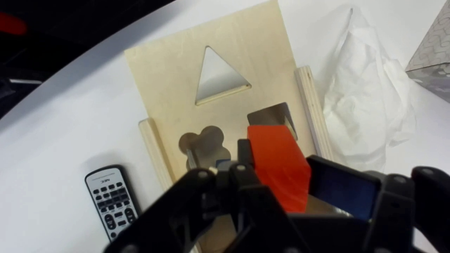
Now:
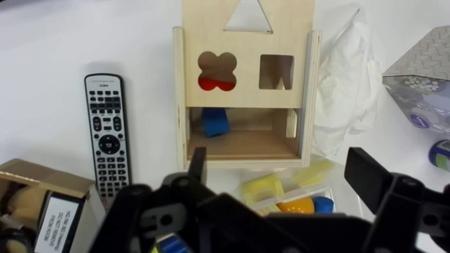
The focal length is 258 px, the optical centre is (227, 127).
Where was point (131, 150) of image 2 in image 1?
hidden
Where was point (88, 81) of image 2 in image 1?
[89, 181]
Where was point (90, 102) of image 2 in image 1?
[96, 201]
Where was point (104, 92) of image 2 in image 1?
[108, 187]
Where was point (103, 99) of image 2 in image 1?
[108, 194]
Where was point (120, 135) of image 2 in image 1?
hidden
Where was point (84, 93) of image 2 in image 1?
[88, 194]
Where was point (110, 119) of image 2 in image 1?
[122, 213]
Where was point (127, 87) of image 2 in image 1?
[130, 172]
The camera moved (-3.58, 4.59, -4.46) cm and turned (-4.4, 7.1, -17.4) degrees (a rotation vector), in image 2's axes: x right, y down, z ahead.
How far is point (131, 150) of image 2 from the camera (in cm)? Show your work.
Match in image 1: hidden, so can't triangulate
Estimated depth ~ 39.8 cm
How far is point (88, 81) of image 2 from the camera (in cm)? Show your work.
Match in image 1: (89, 181)
Lens distortion: small
With the camera's turn undone = (89, 181) rotated by (4.4, -7.1, 17.4) degrees = (38, 113)
Disparity in x = 38 - 88 = -50 px
Pixels from centre = 38 - 227 = -189 px
Depth = (focal length * move right - pixels from centre * move ahead) / disparity = (258 * (-3.58) - (-189) * (-4.46)) / (-50) = (-923.64 - 842.94) / (-50) = -1766.58 / (-50) = 35.3 cm
